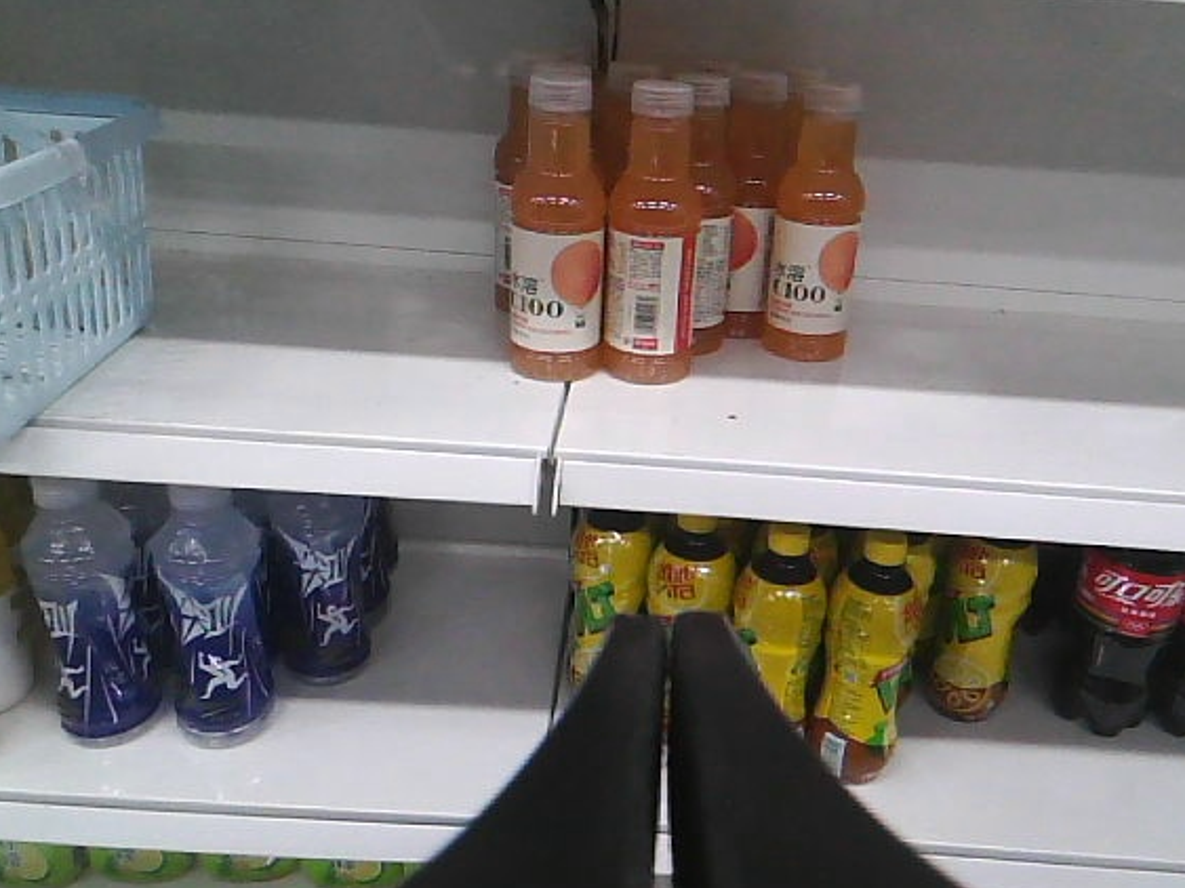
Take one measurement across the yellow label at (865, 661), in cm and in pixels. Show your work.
Physical size ≈ 5.4 cm
Edge pixels: (829, 654), (903, 669)
Apparent size = √((903 - 829)² + (669 - 654)²) = 76 px
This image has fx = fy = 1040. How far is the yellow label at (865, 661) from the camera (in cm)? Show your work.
Depth = focal length · physical size / apparent size = 1040 · 5.4 / 76 = 73.9 cm
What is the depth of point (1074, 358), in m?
0.828
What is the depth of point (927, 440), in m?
0.676
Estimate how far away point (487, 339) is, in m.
0.779
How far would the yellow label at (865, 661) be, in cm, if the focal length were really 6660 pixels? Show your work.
Depth = focal length · physical size / apparent size = 6660 · 5.4 / 76 = 473.2 cm
